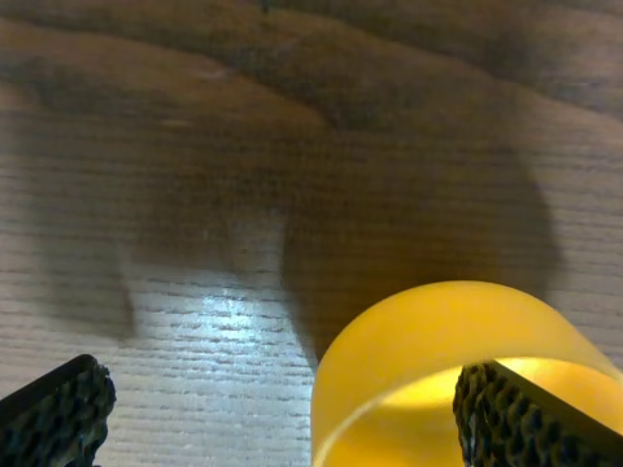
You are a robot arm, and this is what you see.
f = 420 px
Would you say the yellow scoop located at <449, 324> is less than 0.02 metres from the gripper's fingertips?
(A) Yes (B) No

(B)

